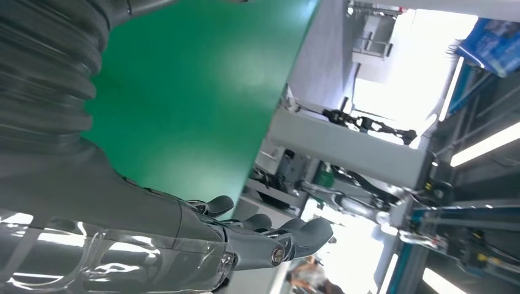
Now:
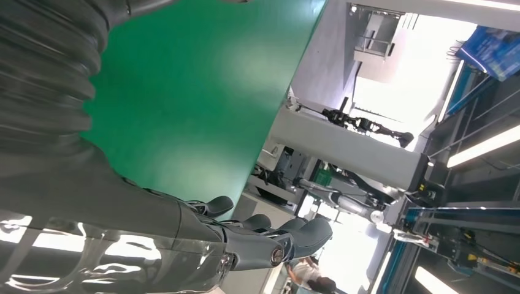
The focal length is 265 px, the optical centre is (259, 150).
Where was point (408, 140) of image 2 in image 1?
[412, 138]
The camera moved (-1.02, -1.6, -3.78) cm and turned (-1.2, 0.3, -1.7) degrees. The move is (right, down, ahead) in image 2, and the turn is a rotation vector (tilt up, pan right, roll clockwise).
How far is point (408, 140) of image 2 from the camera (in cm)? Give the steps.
Match in image 1: (412, 138)
Lens distortion: small
With the camera's turn undone = (412, 138) rotated by (1.2, -0.3, 1.7) degrees = (411, 137)
Disparity in x = 411 - 408 = 3 px, too small to triangulate
Estimated depth ≈ 149.0 cm
